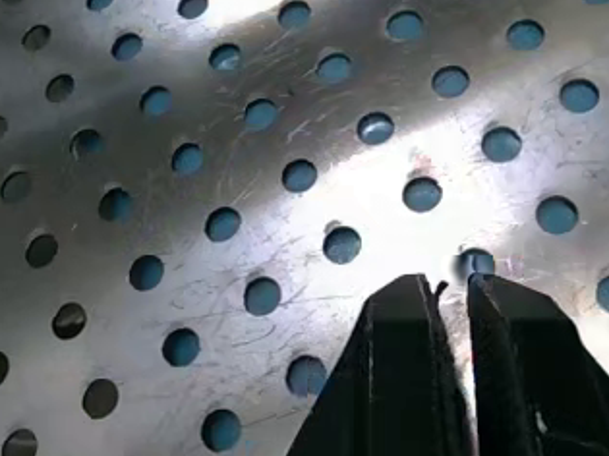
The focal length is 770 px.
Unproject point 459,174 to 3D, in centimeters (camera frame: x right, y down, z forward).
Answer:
(2.5, -0.9, 12.3)

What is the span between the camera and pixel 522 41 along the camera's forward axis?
130 mm

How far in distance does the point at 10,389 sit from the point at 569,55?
109mm

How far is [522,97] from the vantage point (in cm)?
12.5

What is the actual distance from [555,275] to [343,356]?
0.153 ft

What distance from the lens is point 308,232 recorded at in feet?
0.415

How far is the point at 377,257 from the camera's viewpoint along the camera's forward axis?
12.2 centimetres

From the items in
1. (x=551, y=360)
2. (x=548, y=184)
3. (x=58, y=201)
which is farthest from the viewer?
(x=58, y=201)

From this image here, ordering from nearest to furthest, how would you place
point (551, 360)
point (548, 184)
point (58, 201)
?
point (551, 360) → point (548, 184) → point (58, 201)

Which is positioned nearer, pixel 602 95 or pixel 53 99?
pixel 602 95

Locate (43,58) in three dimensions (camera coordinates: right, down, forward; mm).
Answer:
(-52, -34, 156)

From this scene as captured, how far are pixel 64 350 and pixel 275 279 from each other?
0.038 meters

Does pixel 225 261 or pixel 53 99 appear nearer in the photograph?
pixel 225 261

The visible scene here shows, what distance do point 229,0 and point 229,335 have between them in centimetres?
6.7

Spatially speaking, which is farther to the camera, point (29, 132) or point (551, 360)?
point (29, 132)

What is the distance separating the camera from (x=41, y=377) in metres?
0.129

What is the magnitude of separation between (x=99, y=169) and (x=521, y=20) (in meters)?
0.080

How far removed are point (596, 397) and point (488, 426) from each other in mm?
15

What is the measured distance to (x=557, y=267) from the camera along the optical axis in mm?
113

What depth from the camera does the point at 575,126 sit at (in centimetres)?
12.0

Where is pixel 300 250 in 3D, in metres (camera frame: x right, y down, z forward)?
(0.000, 0.004, 0.126)

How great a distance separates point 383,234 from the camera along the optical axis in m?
0.123

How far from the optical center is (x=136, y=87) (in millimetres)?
147
